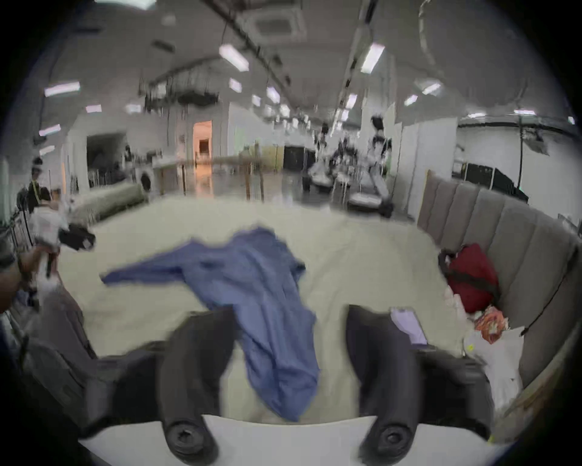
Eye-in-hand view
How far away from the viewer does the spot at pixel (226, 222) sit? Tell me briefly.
Maybe 79.8 centimeters.
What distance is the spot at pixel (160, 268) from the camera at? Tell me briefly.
Approximately 41.4 centimeters.
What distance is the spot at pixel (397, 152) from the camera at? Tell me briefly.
321.3 centimeters or so.
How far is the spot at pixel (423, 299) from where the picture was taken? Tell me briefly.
Roughly 37.6 centimeters.
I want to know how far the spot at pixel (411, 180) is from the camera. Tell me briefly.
261.9 centimeters from the camera.
